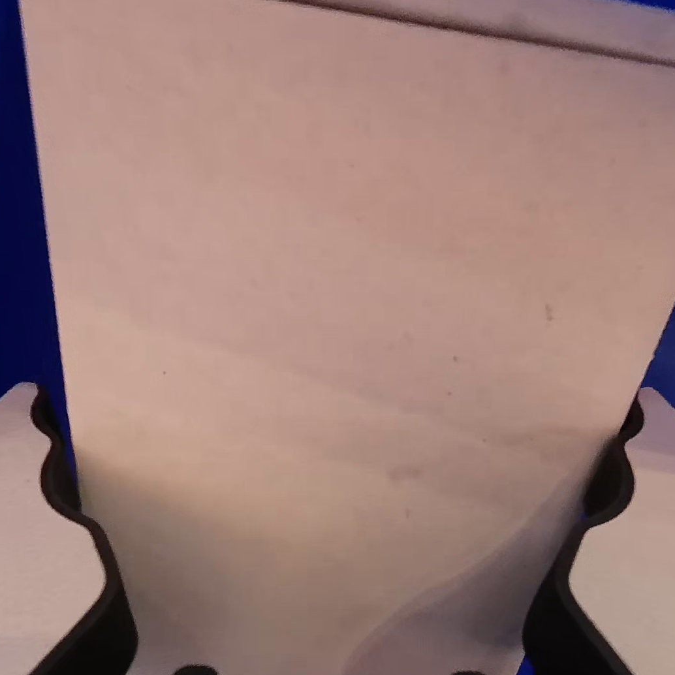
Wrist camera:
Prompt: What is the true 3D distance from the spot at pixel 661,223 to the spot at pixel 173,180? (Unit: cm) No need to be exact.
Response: 7 cm

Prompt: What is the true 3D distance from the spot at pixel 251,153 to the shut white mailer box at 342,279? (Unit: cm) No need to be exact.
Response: 2 cm

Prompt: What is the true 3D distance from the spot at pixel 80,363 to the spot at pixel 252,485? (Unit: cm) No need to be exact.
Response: 4 cm

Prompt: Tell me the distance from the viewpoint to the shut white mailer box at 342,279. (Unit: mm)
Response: 85 mm

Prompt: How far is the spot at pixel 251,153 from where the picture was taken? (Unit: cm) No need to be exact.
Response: 8 cm

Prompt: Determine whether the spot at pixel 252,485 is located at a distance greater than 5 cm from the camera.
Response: Yes

